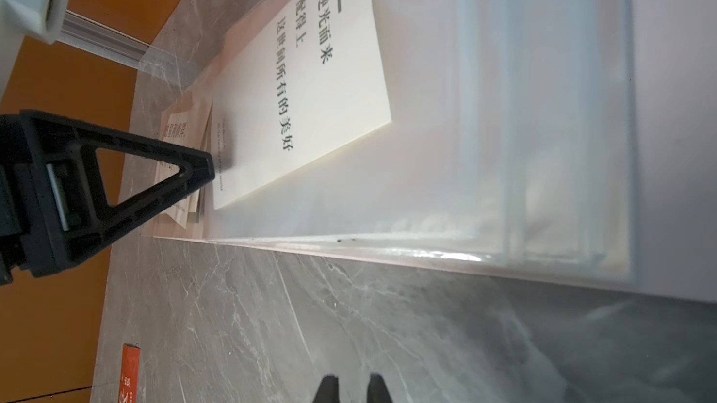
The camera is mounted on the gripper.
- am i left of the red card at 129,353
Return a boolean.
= False
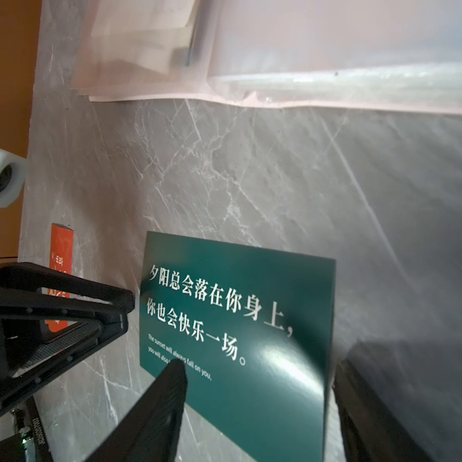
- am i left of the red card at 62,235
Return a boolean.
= False
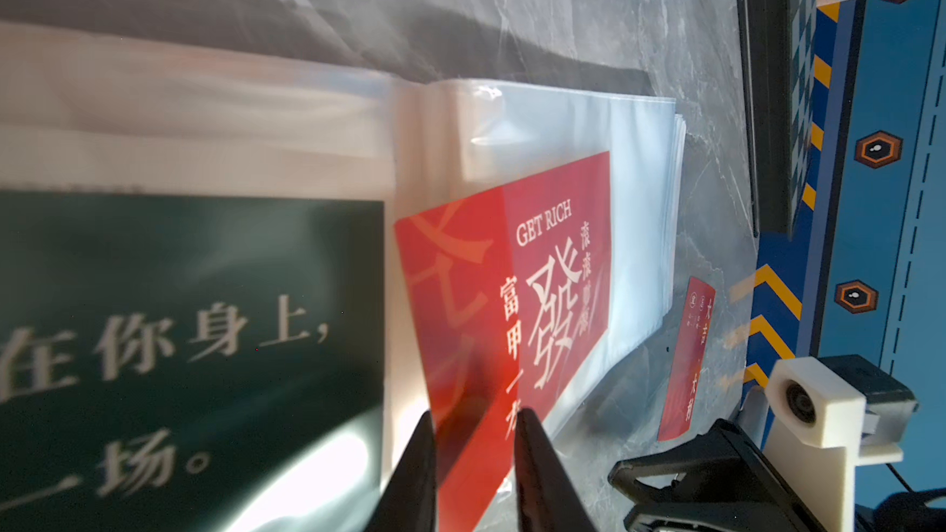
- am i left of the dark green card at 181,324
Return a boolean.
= False
